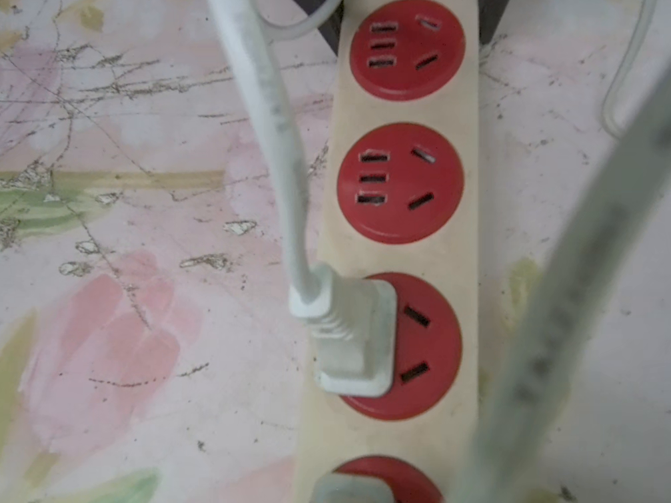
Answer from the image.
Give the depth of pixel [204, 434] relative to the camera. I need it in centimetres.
Estimated at 15.2 cm.

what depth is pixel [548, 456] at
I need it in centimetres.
Pixel [548, 456] sits about 12.8 cm away.

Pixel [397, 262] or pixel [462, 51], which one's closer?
Pixel [397, 262] is in front.

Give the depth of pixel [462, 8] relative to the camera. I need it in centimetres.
15.6 cm or so.

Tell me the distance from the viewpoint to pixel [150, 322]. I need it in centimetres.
About 17.1 cm.

